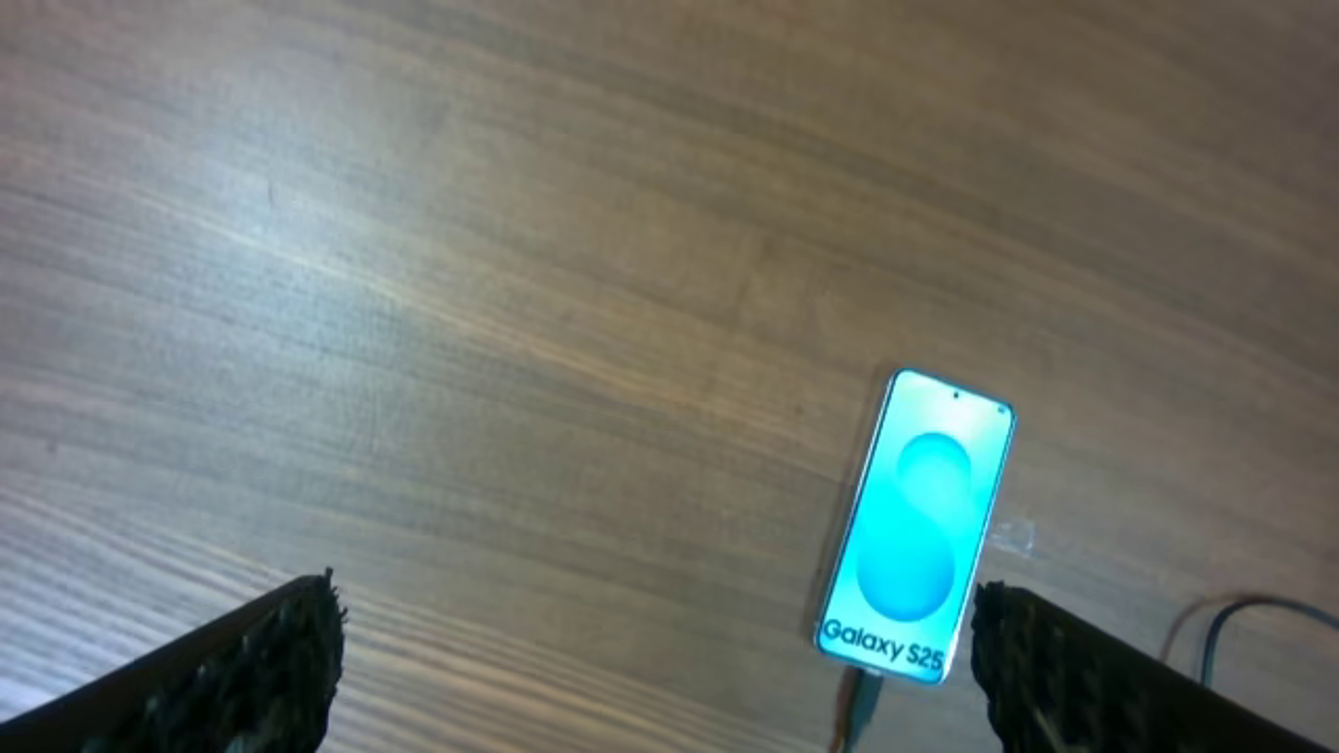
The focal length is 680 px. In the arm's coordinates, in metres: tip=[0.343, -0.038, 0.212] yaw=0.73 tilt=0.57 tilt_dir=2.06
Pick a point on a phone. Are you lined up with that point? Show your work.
Phone: pixel (904, 574)
Going straight down, the gripper lands at: (594, 494)
Error right in the picture ~ 0.152 m
Error up in the picture ~ -0.038 m
Picture right, in the arm's axes = (cos(yaw), sin(yaw)) = (cos(0.73), sin(0.73)) = (0.745, 0.667)
Picture up, in the arm's axes = (-sin(yaw), cos(yaw)) = (-0.667, 0.745)
Move = error right * picture right + error up * picture up = 0.152 * (0.745, 0.667) + (-0.038) * (-0.667, 0.745) = (0.139, 0.073) m
New position = tip + move = (0.343, -0.038) + (0.139, 0.073) = (0.482, 0.035) m
Length of the move = sqrt(0.139**2 + 0.073**2) = 0.157 m
Lined up (within 0.02 m)? 0.157 >= 0.02, so no
